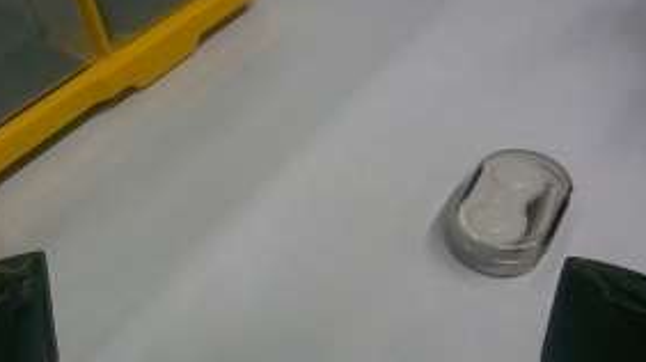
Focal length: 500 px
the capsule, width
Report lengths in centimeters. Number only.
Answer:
4.2
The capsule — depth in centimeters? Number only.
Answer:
20.8
